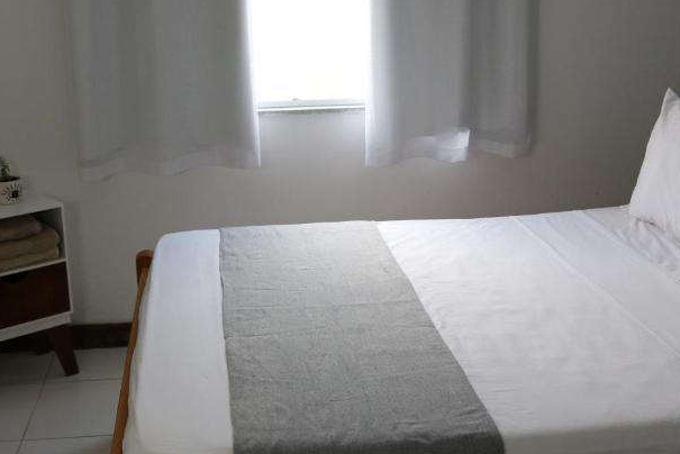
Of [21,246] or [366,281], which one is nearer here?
[366,281]

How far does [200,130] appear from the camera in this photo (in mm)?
3517

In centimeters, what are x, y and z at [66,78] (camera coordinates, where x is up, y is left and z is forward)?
(54, 98, 345)

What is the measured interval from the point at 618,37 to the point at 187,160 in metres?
1.70

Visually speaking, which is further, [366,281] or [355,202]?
[355,202]

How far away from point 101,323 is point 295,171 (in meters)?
0.96

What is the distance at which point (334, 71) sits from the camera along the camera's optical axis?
3643mm

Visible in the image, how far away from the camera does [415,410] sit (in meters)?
2.02

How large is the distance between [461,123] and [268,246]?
104 centimetres

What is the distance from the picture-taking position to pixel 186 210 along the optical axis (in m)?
3.67

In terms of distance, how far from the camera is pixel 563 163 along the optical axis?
3824 millimetres

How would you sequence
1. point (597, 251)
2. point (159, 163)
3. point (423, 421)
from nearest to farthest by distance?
point (423, 421) < point (597, 251) < point (159, 163)

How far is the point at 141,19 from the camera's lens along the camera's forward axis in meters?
3.35

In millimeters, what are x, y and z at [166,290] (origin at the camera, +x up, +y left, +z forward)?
(-175, 477, 2665)

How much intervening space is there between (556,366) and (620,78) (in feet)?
6.18

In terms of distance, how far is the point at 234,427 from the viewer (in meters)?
1.95

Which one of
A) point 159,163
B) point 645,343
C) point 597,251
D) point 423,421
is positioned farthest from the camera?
point 159,163

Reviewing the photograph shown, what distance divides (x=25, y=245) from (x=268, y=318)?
1178 mm

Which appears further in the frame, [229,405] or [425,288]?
[425,288]

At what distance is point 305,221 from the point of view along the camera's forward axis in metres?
3.77

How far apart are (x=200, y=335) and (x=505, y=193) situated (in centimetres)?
181

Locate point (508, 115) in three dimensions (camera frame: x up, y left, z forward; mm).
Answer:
(419, -630, 3643)

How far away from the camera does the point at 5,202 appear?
3301 millimetres
